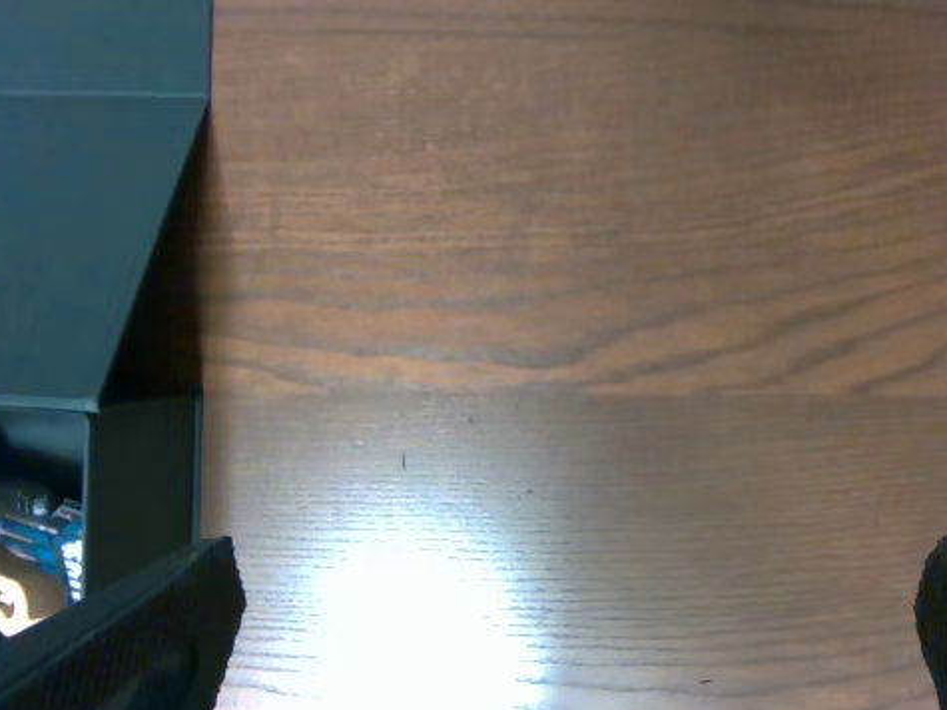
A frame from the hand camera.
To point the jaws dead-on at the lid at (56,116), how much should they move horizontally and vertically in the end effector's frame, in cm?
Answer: 27.4 centimetres left / 4.5 centimetres up
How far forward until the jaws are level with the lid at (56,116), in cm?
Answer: 30.6 centimetres
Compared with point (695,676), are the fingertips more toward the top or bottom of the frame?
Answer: top
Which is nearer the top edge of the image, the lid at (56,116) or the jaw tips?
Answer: the lid at (56,116)
